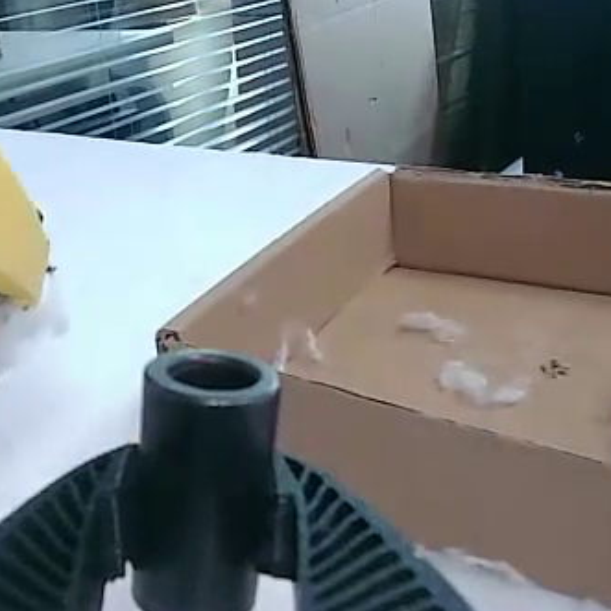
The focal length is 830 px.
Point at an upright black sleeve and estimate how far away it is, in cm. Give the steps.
Position in the image: (209, 480)
Endpoints: (130, 487), (276, 492)
Size in pixels = sqrt((276 - 130)^2 + (492 - 487)^2) = 146 px
Physical size ≈ 2.1 cm
Distance = focal length * physical size / size in pixels = 830 * 2.1 / 146 = 11.9 cm
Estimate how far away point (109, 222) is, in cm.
45.5
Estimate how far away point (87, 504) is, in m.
0.11
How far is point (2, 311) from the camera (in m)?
0.17
